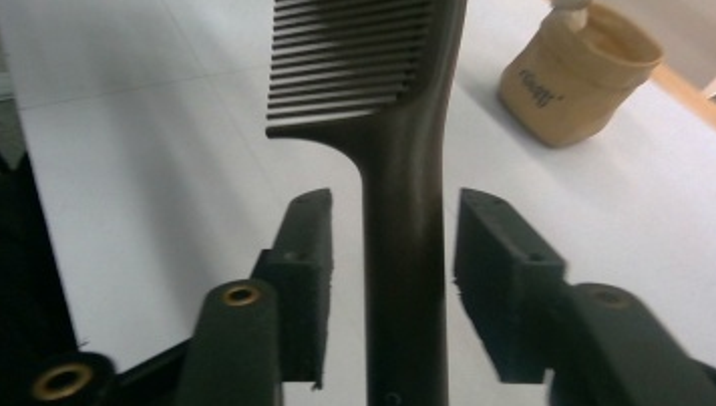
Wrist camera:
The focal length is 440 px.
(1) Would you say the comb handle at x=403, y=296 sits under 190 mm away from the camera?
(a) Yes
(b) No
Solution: (a)
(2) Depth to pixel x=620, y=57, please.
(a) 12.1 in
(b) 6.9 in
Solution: (a)
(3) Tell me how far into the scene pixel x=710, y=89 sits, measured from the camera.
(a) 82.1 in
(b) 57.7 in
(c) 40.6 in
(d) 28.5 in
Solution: (b)
